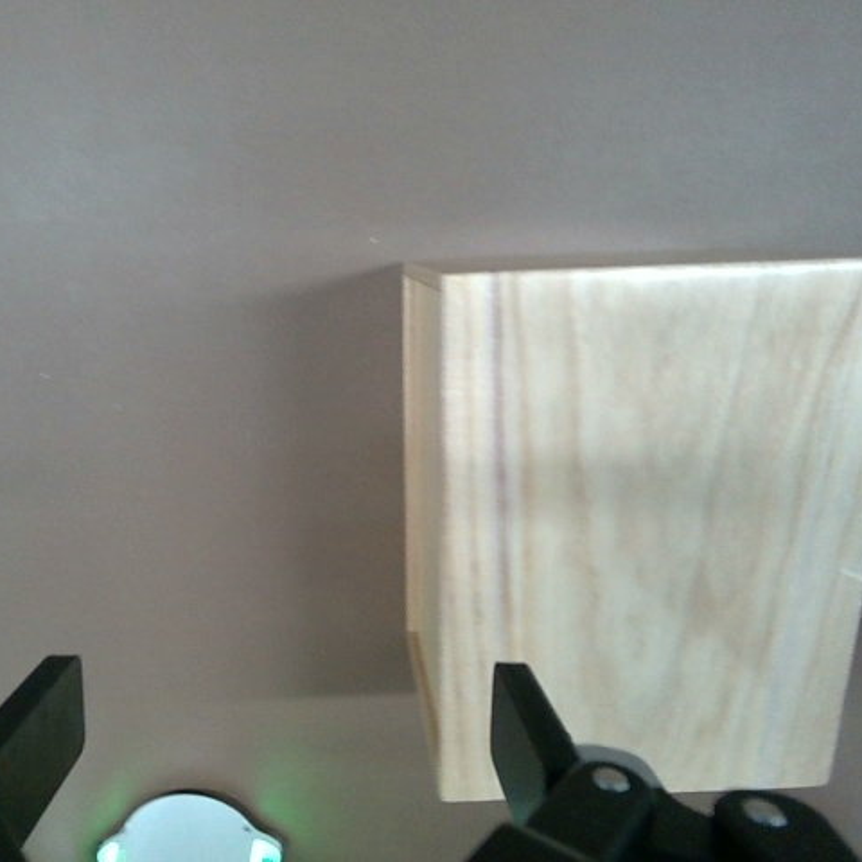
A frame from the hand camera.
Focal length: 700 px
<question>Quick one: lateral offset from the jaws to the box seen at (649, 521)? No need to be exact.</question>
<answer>20 cm to the right or so.</answer>
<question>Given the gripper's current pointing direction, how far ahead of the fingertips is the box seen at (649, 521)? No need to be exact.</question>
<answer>It's 24 cm.</answer>
